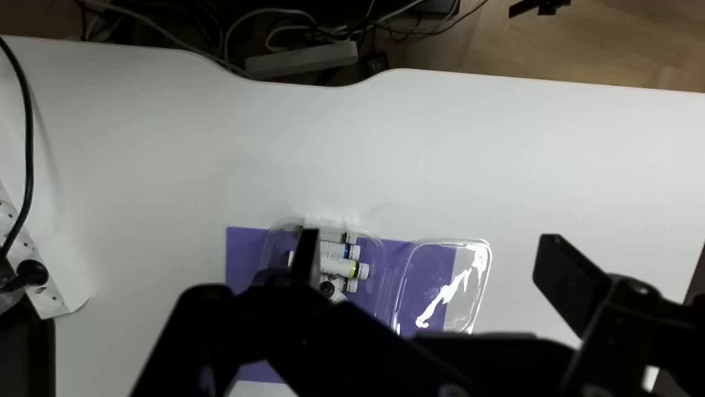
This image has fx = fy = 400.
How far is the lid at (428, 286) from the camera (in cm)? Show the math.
Real span ≈ 13.0 cm
Endpoints: (397, 286), (483, 288)
Span in the image = sqrt((483 - 397)^2 + (288 - 286)^2) = 86 px
Depth = focal length * real span / span in the image = 400 * 13.0 / 86 = 60.5 cm
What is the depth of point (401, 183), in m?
0.55
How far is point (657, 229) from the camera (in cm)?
58.8
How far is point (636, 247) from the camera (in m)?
0.59
